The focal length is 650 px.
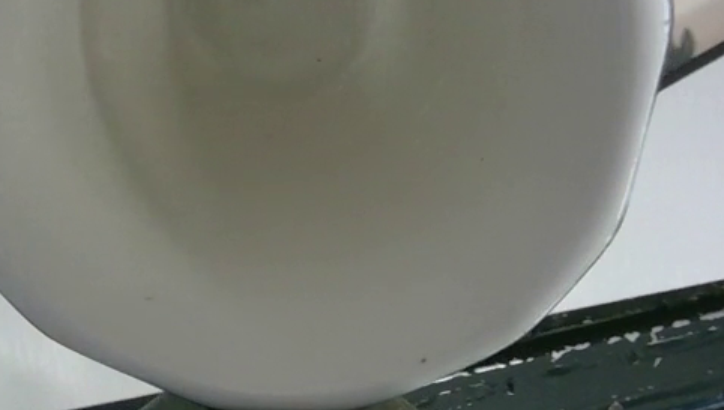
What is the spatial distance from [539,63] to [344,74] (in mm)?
40

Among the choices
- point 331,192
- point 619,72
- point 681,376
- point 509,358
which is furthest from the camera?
point 681,376

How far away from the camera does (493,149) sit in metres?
0.09

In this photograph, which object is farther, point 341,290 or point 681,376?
point 681,376

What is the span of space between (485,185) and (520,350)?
0.874 ft

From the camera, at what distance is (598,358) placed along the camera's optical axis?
1.185ft

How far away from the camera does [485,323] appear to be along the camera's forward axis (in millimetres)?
86

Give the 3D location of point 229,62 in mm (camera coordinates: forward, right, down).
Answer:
(118, -24, -26)

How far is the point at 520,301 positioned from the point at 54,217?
6.1 centimetres

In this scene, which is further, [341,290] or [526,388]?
[526,388]

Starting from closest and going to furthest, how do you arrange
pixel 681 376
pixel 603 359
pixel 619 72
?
pixel 619 72 < pixel 603 359 < pixel 681 376

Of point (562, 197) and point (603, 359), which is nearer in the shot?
point (562, 197)

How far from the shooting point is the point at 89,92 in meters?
0.09

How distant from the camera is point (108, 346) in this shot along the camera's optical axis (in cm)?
7.6

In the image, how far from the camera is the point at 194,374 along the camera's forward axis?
0.08m

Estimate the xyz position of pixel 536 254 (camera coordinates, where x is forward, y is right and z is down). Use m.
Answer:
(0.086, 0.022, 0.007)

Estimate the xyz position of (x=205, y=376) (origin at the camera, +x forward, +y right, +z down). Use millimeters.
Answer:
(81, -20, 22)

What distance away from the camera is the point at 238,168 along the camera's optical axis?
0.351 feet

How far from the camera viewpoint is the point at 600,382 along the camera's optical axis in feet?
1.20

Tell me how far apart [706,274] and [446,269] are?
33.8 centimetres

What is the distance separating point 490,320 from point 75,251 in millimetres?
55

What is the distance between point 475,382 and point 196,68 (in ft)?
0.85

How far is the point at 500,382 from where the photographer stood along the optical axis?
0.34 meters
